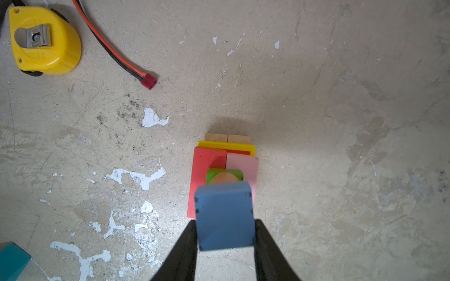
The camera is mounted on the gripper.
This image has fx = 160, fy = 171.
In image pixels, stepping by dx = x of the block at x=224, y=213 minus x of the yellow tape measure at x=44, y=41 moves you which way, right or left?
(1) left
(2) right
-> 2
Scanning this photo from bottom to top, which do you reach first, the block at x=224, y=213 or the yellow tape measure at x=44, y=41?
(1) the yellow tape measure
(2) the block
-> 2
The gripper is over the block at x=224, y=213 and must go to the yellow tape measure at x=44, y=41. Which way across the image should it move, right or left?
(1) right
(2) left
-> 2
